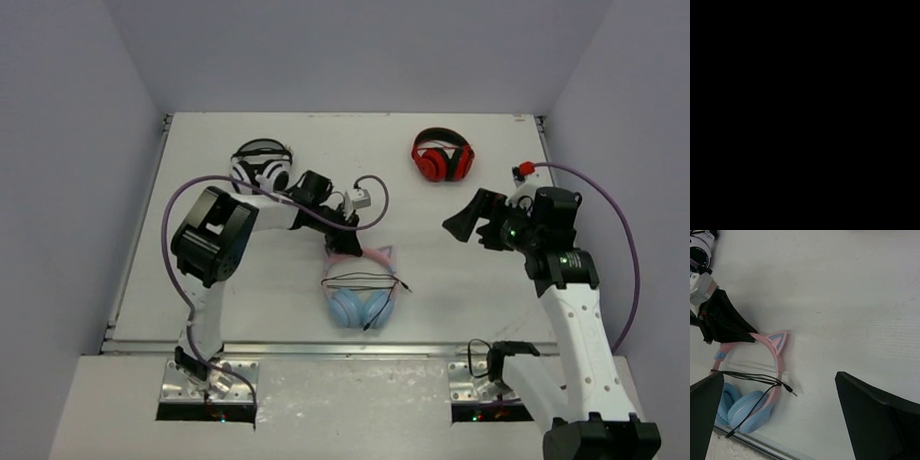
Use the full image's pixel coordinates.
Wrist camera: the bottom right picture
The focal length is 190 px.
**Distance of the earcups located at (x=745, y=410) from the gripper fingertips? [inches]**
8.9 inches.

